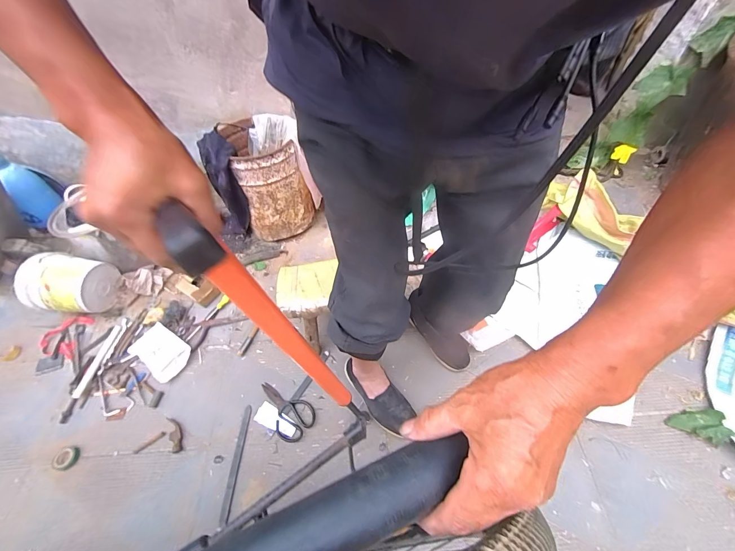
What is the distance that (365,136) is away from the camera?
1.220ft

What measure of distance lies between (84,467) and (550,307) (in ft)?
4.597

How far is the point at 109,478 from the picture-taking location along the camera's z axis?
32.27 inches

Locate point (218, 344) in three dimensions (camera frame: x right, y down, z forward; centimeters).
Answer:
(-48.6, 22.6, 104.2)

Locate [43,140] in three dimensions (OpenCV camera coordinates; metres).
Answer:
(-1.301, -0.544, 1.276)

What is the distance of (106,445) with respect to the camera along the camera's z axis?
860mm

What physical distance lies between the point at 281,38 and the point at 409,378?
2.783ft

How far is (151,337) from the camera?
1014 millimetres

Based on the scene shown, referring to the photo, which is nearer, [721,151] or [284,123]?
[721,151]

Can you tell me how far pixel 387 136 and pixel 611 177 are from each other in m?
1.499

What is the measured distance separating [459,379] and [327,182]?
2.415ft

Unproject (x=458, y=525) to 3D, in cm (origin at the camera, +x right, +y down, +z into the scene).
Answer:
(5.6, 15.5, 19.6)

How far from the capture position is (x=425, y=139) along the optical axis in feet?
1.179

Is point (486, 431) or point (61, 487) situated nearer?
point (486, 431)

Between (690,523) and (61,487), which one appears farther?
(61,487)

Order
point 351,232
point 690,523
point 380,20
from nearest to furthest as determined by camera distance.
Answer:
point 380,20
point 351,232
point 690,523

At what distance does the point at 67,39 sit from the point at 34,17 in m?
0.016

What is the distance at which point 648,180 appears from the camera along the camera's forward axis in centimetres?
140.0

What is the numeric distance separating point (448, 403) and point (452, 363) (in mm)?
767

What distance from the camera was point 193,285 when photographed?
1113 millimetres

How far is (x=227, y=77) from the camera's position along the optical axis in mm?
1122

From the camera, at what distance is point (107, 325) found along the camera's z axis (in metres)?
1.098

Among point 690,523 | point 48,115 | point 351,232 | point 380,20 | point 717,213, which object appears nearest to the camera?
point 717,213
